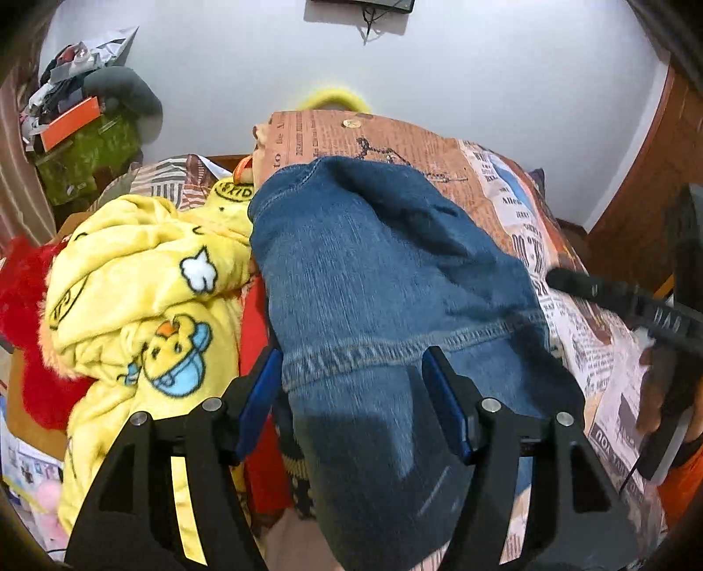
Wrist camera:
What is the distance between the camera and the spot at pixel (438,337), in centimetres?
16.0 centimetres
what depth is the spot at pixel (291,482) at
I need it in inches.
6.3 inches
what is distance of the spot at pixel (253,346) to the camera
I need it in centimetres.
24.5 centimetres
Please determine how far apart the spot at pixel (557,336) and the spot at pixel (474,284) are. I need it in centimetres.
19.9 centimetres
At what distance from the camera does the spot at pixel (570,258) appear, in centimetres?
47.5 centimetres
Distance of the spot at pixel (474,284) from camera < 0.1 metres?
no
